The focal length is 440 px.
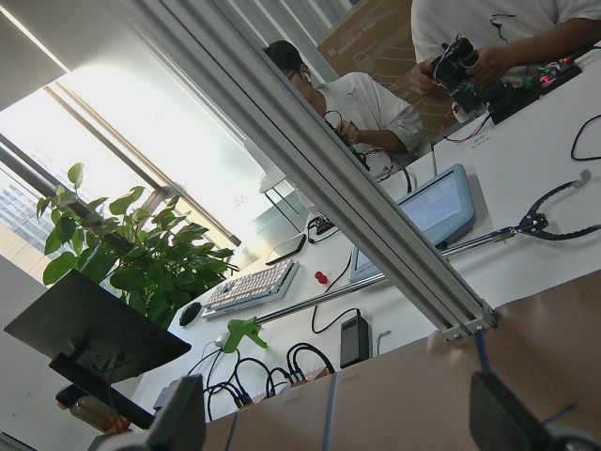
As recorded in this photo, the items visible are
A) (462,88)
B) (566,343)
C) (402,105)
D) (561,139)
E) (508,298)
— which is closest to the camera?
(566,343)

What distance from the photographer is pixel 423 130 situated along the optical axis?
4.828 ft

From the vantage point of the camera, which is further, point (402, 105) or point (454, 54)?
point (402, 105)

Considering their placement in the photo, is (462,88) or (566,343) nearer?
(566,343)

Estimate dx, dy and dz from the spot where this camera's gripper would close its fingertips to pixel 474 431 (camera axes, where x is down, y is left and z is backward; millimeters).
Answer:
(10, -44, 18)

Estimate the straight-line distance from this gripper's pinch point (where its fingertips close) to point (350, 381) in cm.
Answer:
52.3

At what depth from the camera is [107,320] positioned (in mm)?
988

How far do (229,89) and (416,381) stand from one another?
0.422 m

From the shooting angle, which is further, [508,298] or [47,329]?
[47,329]

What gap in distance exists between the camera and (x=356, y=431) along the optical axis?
1.897 feet

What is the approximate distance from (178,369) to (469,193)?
0.979m

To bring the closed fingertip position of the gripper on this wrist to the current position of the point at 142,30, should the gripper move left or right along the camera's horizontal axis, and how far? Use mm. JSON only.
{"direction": "left", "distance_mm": 152}

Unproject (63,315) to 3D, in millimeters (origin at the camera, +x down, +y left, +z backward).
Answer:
(208, 554, -1010)

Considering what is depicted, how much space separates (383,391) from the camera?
0.592 metres

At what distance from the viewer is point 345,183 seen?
44.8 centimetres

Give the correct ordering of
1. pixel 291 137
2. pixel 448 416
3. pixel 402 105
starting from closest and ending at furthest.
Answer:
1. pixel 291 137
2. pixel 448 416
3. pixel 402 105

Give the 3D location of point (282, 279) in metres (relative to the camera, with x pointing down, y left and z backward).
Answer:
(0.147, 0.055, -1.190)

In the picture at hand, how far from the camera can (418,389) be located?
0.554 meters

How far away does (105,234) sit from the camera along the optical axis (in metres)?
2.861

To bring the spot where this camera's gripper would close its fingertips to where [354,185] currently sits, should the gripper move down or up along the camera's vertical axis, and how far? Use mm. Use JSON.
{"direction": "up", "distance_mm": 98}

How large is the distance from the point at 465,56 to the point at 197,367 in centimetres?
107.5

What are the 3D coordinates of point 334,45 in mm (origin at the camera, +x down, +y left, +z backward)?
(-1123, -201, -2727)

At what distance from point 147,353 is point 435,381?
74.5cm

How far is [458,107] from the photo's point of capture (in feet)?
3.682

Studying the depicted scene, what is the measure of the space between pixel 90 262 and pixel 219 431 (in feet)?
7.445

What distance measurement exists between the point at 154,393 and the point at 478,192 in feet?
3.563

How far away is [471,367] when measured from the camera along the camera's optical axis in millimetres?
519
